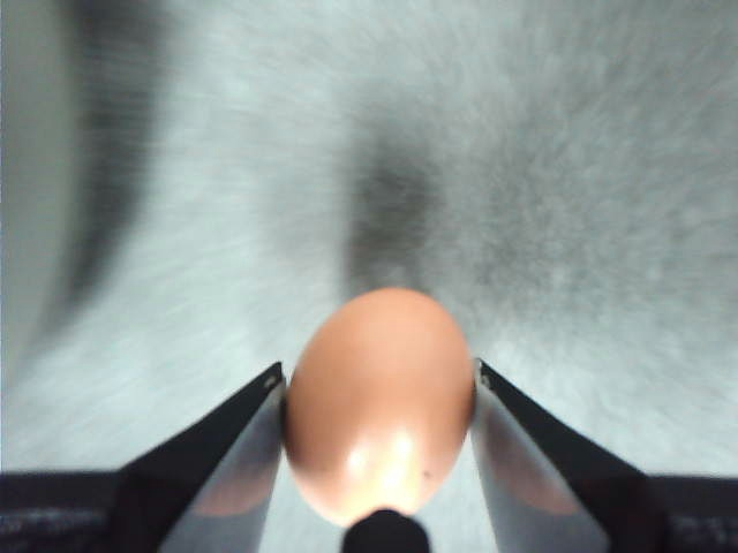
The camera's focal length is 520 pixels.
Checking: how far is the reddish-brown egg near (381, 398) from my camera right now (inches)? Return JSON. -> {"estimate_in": 3.9}
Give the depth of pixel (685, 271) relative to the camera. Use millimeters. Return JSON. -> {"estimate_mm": 139}
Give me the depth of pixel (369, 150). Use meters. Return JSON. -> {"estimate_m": 0.148}
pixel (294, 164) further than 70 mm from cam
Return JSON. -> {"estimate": true}
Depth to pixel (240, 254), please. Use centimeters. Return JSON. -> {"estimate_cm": 16.4}
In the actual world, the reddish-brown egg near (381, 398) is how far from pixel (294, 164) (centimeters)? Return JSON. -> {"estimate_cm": 8.2}
